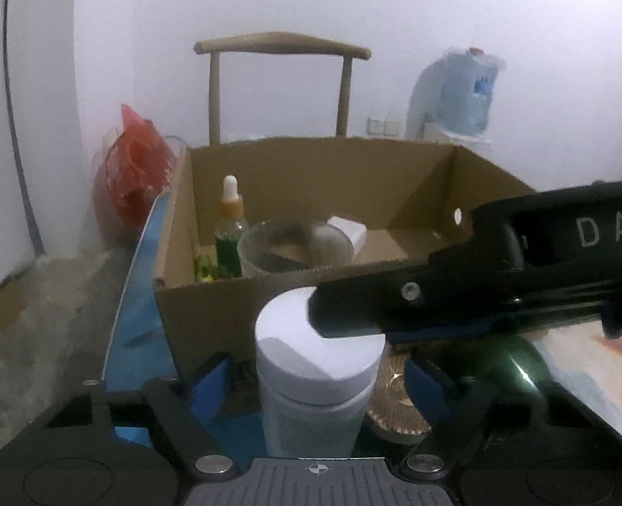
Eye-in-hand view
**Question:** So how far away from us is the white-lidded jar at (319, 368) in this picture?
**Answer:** 4.5 in

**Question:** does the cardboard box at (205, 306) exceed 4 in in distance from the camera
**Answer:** yes

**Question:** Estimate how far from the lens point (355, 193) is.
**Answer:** 14.7 in

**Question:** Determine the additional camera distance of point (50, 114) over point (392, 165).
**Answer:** 17.2 in

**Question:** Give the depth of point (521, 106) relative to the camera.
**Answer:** 62.5 in

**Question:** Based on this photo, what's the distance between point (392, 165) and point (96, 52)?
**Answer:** 43.2 in

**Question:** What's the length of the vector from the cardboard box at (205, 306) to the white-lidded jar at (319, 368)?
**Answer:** 2.4 in

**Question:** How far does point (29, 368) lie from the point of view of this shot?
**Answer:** 25.9 in

